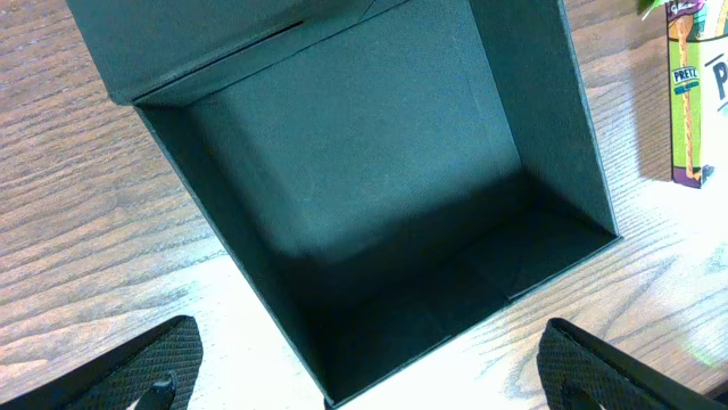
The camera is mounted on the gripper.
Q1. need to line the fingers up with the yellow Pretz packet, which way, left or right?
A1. I'd say right.

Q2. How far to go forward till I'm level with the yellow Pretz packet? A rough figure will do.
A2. About 209 millimeters.

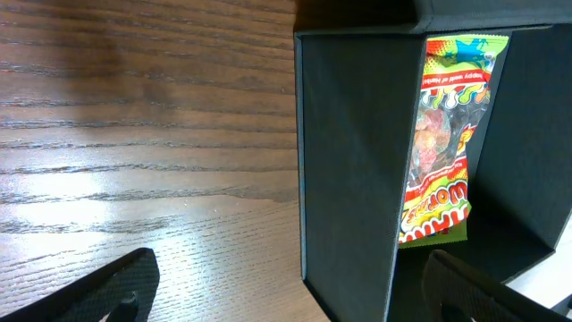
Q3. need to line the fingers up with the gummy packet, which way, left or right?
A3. I'd say right.

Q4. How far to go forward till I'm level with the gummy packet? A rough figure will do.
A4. About 130 millimeters.

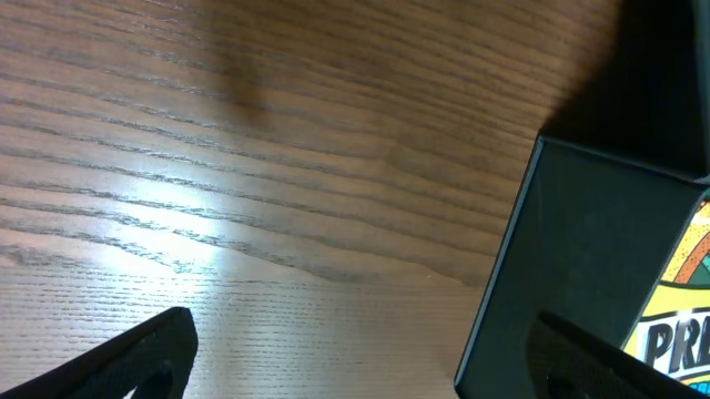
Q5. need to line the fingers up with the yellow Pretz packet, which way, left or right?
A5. I'd say right.

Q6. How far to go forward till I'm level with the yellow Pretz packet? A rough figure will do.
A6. About 39 millimeters.

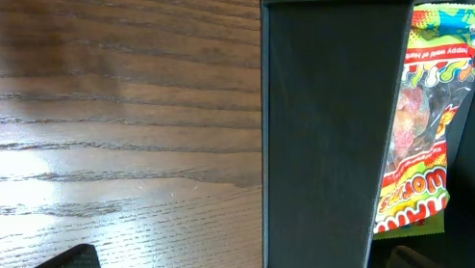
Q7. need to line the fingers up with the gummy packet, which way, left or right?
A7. I'd say right.

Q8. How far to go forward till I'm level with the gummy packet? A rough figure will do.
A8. About 126 millimeters.

